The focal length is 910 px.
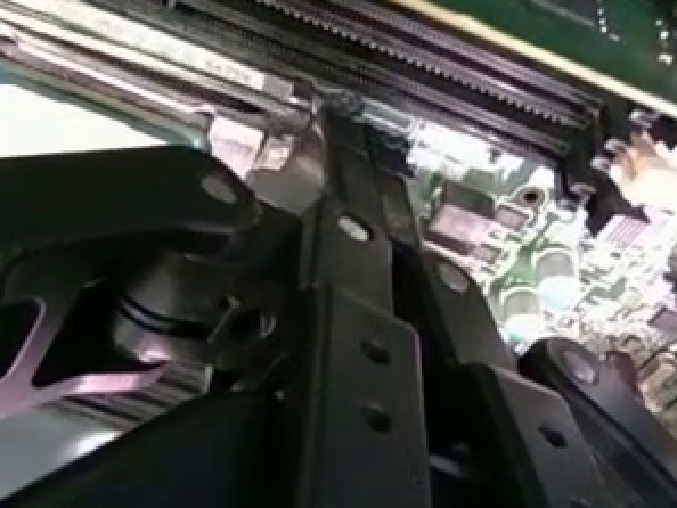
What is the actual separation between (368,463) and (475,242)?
99 millimetres

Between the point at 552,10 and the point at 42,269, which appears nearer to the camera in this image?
the point at 42,269

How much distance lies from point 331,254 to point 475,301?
0.085 feet

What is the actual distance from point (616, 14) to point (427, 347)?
53 millimetres

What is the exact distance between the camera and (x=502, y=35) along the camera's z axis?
0.109 metres

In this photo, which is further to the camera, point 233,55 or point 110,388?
point 233,55

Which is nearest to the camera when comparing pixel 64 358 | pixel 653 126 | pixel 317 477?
pixel 317 477

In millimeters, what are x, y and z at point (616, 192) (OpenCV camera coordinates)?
(45, -10, 149)

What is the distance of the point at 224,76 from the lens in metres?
0.155

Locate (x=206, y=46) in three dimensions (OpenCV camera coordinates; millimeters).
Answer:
(-22, -35, 151)

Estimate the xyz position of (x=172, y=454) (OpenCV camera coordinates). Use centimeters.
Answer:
(-1.4, 1.7, 7.7)

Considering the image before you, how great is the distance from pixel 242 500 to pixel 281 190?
2.77 inches

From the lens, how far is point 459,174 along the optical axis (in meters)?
0.168

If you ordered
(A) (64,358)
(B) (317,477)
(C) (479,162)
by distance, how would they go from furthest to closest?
(C) (479,162) → (A) (64,358) → (B) (317,477)

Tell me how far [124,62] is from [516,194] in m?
0.075

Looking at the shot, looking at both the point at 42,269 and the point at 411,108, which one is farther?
the point at 411,108

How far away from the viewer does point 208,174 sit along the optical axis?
0.115m

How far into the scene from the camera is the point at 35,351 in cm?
9.6

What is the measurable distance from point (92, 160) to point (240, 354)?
1.14 inches

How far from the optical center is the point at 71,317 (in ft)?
0.349

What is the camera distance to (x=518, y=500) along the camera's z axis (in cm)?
8.5

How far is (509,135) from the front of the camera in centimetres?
15.5

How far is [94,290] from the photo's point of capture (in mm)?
106
